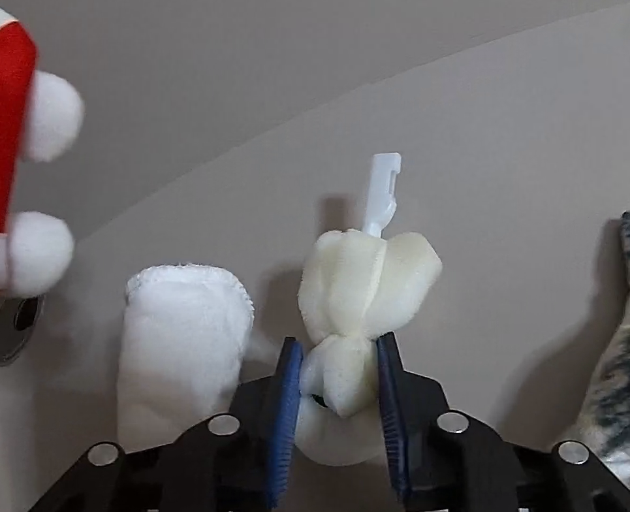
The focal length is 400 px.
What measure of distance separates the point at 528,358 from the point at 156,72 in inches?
8.68

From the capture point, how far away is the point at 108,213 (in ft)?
0.787

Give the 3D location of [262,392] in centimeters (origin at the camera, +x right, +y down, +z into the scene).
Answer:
(-1.3, 3.4, 9.5)

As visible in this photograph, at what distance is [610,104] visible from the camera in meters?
0.175

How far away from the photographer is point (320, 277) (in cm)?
12.6

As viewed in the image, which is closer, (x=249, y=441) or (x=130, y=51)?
(x=249, y=441)

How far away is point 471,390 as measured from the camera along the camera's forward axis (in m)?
0.123

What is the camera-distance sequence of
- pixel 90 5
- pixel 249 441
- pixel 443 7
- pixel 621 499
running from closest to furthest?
pixel 621 499 → pixel 249 441 → pixel 90 5 → pixel 443 7

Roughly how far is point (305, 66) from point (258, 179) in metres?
0.075

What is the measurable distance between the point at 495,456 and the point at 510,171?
0.474 feet

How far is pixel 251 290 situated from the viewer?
176 millimetres

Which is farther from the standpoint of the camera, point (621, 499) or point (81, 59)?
point (81, 59)

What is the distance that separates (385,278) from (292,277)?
0.060 meters

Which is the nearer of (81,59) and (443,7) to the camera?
(81,59)

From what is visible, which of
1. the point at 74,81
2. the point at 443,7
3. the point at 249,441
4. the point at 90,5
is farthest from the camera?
the point at 443,7

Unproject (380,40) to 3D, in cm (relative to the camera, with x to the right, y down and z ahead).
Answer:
(3.9, -13.4, 22.1)

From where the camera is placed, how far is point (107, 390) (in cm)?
16.8

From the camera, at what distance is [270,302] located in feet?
0.555

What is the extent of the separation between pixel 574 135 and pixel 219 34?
0.196 meters

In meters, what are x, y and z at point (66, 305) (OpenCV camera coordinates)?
(-0.153, 0.031, 0.212)

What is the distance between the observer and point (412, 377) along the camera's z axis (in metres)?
0.096

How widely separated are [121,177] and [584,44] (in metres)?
0.335

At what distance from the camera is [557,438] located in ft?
0.335
